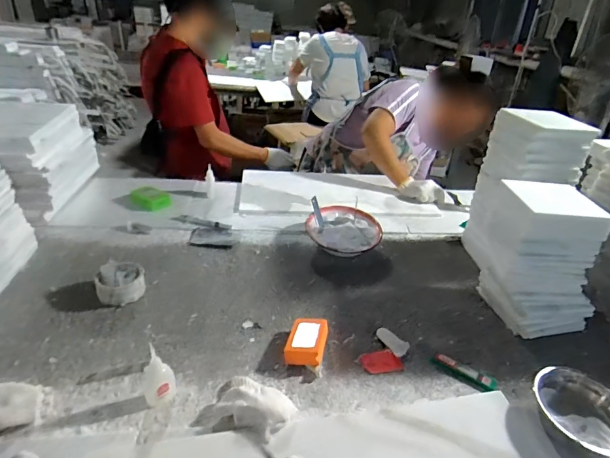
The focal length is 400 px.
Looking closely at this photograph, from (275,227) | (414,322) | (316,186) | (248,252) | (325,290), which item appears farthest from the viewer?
(316,186)

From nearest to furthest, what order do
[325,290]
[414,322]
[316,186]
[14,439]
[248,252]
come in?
[14,439], [414,322], [325,290], [248,252], [316,186]

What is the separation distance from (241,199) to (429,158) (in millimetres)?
812

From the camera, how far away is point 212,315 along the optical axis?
784mm

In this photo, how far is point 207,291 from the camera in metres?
0.85

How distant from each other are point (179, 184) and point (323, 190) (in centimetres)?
45.6

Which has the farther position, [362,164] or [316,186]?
[362,164]

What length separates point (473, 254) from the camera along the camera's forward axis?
1.01m

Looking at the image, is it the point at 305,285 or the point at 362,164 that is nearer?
the point at 305,285

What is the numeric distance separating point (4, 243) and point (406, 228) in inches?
36.43

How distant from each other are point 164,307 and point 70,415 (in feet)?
0.79

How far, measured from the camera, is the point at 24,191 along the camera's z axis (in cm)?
98.7

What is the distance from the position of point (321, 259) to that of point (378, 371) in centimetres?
36.0

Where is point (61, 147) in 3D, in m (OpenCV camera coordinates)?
(-0.597, -0.201, 1.046)

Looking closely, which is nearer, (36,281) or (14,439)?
(14,439)

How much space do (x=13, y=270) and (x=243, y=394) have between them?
578 mm

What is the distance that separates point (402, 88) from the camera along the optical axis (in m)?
1.36

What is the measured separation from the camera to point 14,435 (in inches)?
22.32

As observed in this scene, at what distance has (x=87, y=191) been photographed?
1190mm

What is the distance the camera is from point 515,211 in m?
0.73

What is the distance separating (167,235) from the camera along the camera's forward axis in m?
1.02

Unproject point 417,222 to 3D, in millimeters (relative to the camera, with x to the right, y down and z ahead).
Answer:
(337, -21, 1175)

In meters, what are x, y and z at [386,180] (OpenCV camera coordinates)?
(0.295, -0.174, 1.431)
